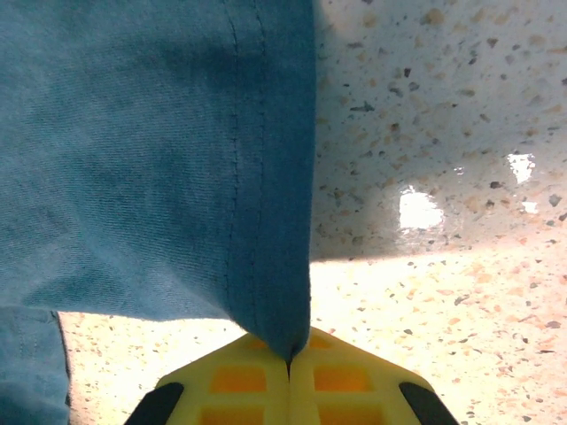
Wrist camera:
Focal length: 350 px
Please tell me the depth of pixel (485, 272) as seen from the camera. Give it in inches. Its depth is about 3.9 inches.
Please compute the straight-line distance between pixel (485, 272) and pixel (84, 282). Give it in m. Roughly 0.130 metres in a straight line.
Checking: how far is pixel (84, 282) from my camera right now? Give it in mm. I'd estimate 121 millimetres.
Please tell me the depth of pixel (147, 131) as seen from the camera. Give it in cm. Looks like 9.4 centimetres.
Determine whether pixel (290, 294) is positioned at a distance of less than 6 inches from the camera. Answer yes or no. yes
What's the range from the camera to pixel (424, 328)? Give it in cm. Looks like 11.4 centimetres.
